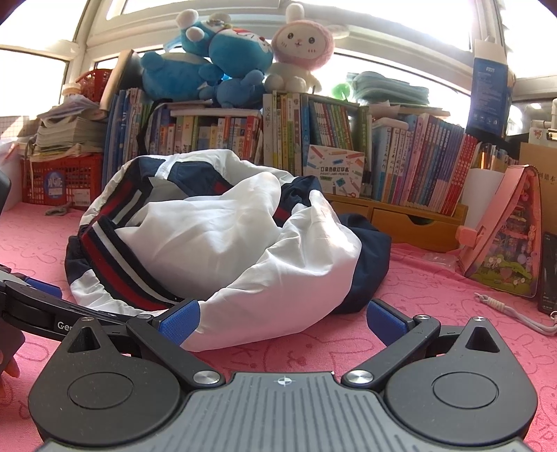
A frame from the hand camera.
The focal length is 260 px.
Which one is less deep in the scene, the spot at pixel (230,203) or the jacket near (244,243)?
Of the spot at pixel (230,203) and the jacket near (244,243), the one in front from the camera's view is the jacket near (244,243).
Could you work out the distance between the spot at pixel (297,16) and the spot at pixel (214,290)?
Measured in 3D, the distance from the spot at pixel (297,16) to the spot at pixel (214,290) is 27.3 inches.
Compare the depth of the spot at pixel (214,290) and the spot at pixel (241,46). Which is farther?
Of the spot at pixel (214,290) and the spot at pixel (241,46), the one sitting further away is the spot at pixel (241,46).
How far is the spot at pixel (271,327) from me, looking through this camera?
The spot at pixel (271,327) is at a depth of 7.2 inches.
How far is the spot at pixel (241,46) away from the jacket near (244,243)?
Measured point to point, the spot at pixel (241,46) and the jacket near (244,243) are 18.5 inches apart.
What depth does the camera see the spot at pixel (297,16) at?
The depth of the spot at pixel (297,16) is 19.6 inches.
